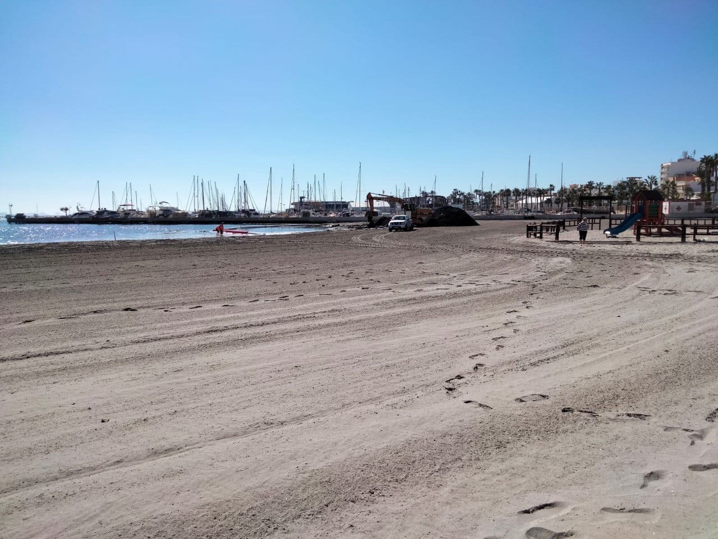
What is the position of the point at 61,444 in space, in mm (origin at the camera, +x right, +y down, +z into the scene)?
(-2430, 1427, 4262)

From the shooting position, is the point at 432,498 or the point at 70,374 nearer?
the point at 432,498

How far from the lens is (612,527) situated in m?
3.18

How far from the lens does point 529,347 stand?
7055mm

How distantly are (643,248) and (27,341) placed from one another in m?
23.1

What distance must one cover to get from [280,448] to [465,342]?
3.87m

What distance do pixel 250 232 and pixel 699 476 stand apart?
59.3 metres

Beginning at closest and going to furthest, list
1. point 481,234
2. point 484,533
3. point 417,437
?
point 484,533, point 417,437, point 481,234

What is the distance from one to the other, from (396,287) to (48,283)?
9.31m

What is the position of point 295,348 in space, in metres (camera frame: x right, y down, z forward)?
(-0.86, 1.08, 7.09)

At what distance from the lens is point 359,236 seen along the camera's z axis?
42062 mm

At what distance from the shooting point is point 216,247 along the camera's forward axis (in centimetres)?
3027

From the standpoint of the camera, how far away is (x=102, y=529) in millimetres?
3197

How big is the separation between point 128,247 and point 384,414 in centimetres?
2848

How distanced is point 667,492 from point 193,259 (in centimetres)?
1992

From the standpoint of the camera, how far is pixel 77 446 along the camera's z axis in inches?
166

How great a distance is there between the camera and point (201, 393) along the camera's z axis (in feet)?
17.7

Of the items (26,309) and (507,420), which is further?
(26,309)

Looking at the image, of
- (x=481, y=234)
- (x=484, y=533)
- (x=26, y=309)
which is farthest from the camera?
(x=481, y=234)

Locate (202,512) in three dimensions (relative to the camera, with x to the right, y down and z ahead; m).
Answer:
(-1.01, 1.56, 3.35)

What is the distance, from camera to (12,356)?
265 inches

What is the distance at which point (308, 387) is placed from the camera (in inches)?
219

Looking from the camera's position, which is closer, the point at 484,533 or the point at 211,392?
the point at 484,533
